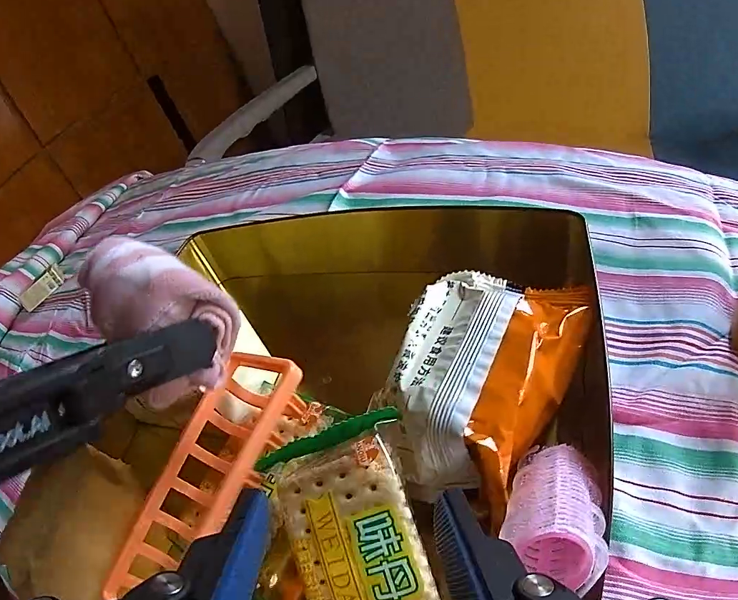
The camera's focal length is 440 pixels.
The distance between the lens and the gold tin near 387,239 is 27 centimetres.
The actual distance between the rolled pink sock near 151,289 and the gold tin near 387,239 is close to 15 centimetres.
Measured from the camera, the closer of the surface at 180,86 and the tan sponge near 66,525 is the tan sponge near 66,525.
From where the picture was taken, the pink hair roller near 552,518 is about 10 centimetres away.
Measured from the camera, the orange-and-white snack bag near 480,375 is 15 centimetres away.
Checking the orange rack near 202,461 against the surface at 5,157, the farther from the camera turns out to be the surface at 5,157.
